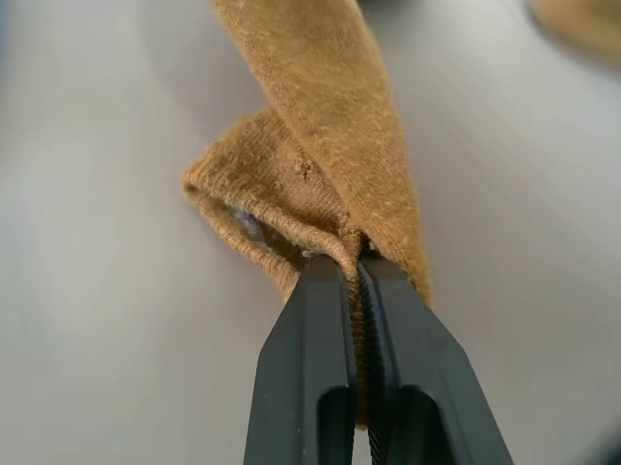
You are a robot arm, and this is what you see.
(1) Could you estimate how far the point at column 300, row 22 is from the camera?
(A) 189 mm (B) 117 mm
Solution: (B) 117 mm
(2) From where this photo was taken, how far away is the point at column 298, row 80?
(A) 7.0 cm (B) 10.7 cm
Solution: (B) 10.7 cm
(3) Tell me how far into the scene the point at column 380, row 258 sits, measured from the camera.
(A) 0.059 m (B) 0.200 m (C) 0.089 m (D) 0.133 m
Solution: (C) 0.089 m
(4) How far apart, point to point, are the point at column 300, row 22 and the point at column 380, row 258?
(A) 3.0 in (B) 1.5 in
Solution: (A) 3.0 in
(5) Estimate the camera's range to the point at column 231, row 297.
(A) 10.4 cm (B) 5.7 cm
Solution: (A) 10.4 cm
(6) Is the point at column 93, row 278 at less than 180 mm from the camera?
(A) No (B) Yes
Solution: (B) Yes
